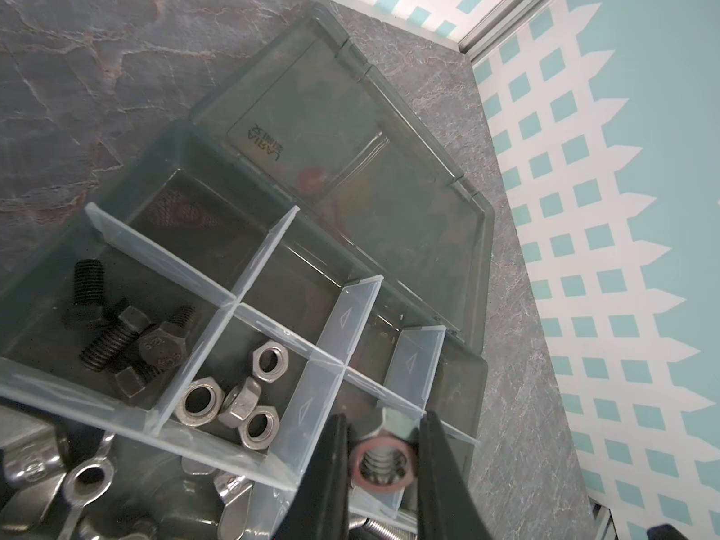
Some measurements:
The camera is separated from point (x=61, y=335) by 164 millimeters.
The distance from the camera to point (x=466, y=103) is 424 millimeters.
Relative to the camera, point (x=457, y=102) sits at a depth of 411 millimeters.
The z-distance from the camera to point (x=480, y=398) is 266 millimeters.
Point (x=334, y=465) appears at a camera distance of 72 millimeters.
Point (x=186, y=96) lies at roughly 220 millimeters from the camera.
